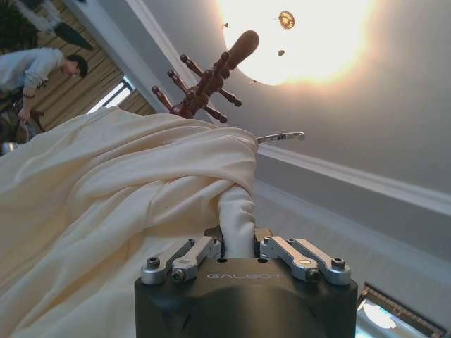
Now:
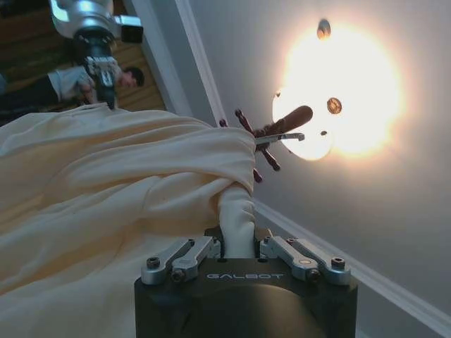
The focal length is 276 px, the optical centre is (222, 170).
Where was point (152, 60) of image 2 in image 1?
[88, 23]
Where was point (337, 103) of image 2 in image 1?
[289, 16]
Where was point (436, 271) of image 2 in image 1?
[414, 155]
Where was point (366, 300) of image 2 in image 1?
[360, 198]
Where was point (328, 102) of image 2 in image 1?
[279, 17]
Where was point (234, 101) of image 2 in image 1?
[187, 44]
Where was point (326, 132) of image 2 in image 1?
[283, 51]
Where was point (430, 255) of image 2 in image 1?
[407, 142]
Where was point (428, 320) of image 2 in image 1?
[414, 199]
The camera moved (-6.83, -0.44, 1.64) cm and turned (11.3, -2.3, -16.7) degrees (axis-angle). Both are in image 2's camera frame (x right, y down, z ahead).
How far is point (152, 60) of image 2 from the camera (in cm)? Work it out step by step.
Same point in image 1: (88, 23)
Lens distortion: small
With the camera's turn undone = (88, 23) rotated by (-11.3, 2.3, 16.7) degrees = (148, 61)
Parallax in x = 148 - 152 = -4 px, too small to triangulate
Depth by eye ≈ 420.1 cm
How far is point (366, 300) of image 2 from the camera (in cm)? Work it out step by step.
Same point in image 1: (360, 198)
Lens distortion: small
With the camera's turn undone = (360, 198) rotated by (-11.3, 2.3, 16.7) degrees = (359, 299)
Parallax in x = 359 - 366 = -7 px, too small to triangulate
Depth by eye ≈ 265.1 cm
